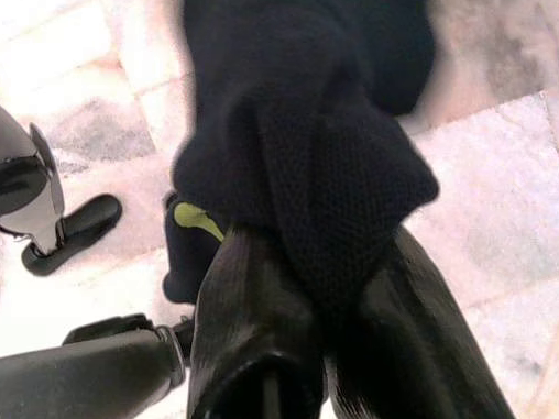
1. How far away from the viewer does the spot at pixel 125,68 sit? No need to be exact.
86 centimetres
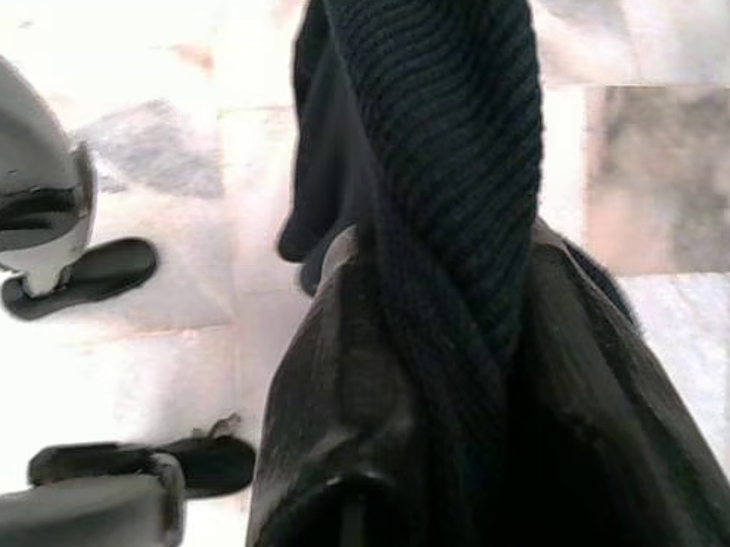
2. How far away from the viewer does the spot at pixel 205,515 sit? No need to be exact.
70 centimetres
